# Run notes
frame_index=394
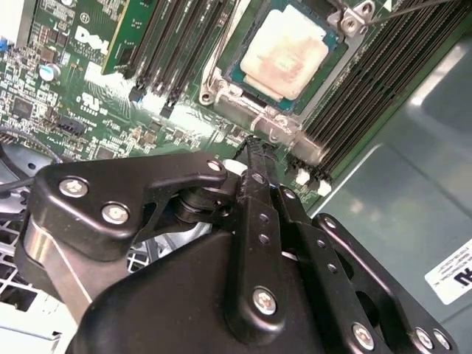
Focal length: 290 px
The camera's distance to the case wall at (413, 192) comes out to 166 mm.
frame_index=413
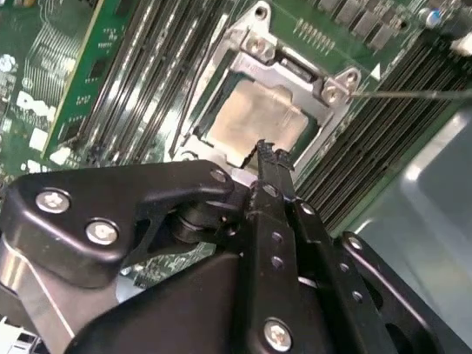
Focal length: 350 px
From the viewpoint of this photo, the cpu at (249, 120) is 178 mm away.
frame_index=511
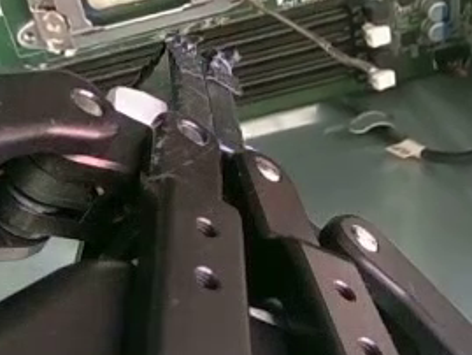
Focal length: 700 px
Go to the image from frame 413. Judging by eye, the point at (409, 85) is 177 mm from the camera.
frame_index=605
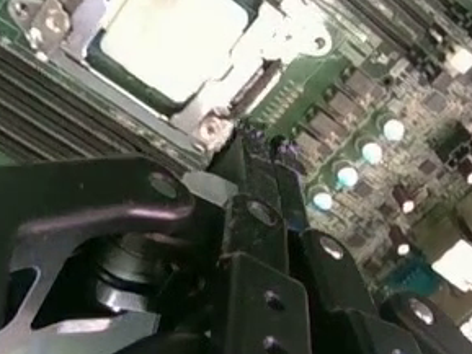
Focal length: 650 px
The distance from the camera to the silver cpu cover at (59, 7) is 226 mm.
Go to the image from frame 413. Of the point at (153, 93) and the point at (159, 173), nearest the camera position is the point at (159, 173).
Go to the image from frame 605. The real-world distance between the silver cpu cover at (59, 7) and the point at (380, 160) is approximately 139 mm.
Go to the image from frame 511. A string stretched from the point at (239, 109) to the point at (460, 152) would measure 90 mm.
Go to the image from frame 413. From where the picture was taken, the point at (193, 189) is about 102 mm away.
